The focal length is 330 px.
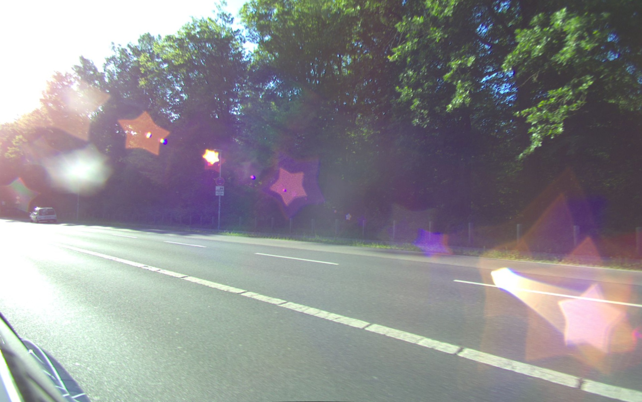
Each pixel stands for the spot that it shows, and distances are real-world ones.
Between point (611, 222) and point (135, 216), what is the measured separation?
39.4 meters

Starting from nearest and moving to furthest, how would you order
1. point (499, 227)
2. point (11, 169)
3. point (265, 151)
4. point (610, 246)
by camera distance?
point (610, 246) < point (499, 227) < point (265, 151) < point (11, 169)

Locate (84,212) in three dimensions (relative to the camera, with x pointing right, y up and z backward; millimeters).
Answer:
(-33543, -1763, -48299)

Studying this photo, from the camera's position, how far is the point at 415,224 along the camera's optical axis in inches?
673

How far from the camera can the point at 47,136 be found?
45.8 meters

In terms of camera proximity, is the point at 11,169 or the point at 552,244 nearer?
the point at 552,244

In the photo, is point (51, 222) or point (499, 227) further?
point (51, 222)

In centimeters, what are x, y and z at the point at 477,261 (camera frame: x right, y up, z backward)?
(418, -155, -863)

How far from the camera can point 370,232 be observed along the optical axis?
17526mm

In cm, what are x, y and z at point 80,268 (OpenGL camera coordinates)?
(-605, -172, -857)

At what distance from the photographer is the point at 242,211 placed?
2574 centimetres

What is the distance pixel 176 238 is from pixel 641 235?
18539 mm

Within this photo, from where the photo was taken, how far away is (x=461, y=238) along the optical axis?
48.5ft

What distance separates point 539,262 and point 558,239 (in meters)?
5.98

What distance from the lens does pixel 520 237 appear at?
12.0m

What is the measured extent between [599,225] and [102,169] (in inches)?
1838

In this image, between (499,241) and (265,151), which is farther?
(265,151)

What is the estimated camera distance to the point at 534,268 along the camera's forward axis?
7.52 meters

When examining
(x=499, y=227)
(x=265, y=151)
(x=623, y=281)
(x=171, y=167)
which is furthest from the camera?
(x=171, y=167)

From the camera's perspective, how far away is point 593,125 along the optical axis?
37.0ft

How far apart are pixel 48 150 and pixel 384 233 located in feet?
152

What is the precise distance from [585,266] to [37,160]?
188ft

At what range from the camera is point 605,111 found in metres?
11.2
